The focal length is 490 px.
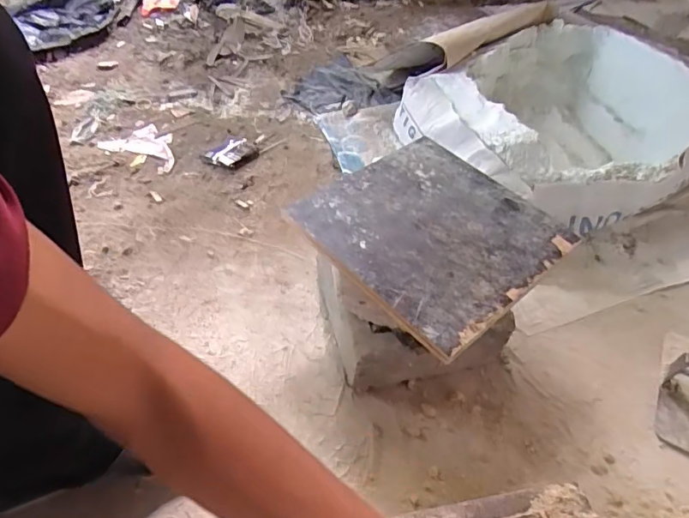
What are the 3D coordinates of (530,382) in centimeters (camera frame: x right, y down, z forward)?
(23.8, 15.7, 62.1)

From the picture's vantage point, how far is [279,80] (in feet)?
3.34

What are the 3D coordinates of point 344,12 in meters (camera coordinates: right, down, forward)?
(-0.001, -0.600, 1.185)

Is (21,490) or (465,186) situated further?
(465,186)

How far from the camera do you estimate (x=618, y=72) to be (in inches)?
37.94

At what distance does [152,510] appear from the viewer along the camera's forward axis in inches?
19.86

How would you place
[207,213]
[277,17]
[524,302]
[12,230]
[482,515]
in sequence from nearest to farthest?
[12,230] < [482,515] < [524,302] < [207,213] < [277,17]

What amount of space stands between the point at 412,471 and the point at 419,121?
554 mm

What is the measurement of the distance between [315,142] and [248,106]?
17.4cm

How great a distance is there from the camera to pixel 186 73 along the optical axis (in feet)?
3.31

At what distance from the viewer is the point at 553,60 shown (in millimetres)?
966

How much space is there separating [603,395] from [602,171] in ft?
1.09

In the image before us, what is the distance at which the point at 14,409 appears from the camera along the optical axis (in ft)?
1.31

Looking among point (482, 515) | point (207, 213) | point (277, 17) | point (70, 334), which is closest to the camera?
point (70, 334)

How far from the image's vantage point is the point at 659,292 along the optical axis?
0.71 meters

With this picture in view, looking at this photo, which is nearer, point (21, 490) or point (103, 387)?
point (103, 387)

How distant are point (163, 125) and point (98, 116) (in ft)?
0.39

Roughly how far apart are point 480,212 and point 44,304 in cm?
45.6

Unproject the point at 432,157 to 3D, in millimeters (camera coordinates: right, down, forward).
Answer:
(115, -133, 635)

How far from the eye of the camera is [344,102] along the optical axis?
96.2 cm

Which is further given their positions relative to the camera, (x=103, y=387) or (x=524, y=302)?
(x=524, y=302)

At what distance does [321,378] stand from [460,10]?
1.09 m

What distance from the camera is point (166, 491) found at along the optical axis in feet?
1.70
